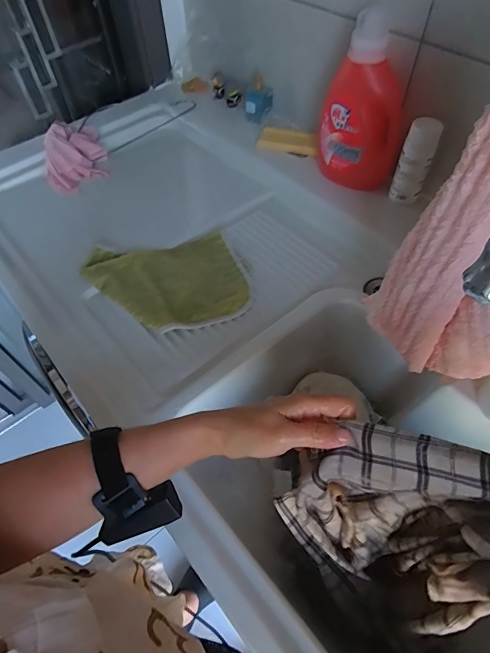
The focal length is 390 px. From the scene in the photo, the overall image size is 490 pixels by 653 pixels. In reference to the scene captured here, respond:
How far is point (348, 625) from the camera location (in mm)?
492

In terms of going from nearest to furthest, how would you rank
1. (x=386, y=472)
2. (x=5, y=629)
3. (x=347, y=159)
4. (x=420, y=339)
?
1. (x=5, y=629)
2. (x=386, y=472)
3. (x=420, y=339)
4. (x=347, y=159)

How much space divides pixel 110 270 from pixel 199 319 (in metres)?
0.172

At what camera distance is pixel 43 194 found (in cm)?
80.7

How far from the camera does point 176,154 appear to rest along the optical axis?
889 mm

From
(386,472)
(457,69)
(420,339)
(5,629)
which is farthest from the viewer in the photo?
(457,69)

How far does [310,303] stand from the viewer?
0.593m

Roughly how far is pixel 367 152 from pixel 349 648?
712 millimetres

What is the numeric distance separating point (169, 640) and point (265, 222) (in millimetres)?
614

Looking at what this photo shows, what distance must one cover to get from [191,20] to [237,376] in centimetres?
80.4

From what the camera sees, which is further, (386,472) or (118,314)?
(118,314)

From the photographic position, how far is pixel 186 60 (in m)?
0.886

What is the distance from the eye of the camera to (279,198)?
753 mm

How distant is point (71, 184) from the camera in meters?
0.772

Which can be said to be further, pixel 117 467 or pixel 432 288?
pixel 432 288

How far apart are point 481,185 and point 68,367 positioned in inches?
22.54

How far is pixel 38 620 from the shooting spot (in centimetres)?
22.9

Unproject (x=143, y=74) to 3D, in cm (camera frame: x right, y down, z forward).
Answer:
(-25.2, -62.4, 96.8)

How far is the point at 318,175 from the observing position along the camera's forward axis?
0.745 meters

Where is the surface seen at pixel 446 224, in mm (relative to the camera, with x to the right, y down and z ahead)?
(191, -97, 370)

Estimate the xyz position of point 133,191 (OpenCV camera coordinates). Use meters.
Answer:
(-0.259, -0.312, 0.904)

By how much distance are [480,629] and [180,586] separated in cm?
83.3

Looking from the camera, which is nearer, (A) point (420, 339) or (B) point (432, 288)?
(B) point (432, 288)
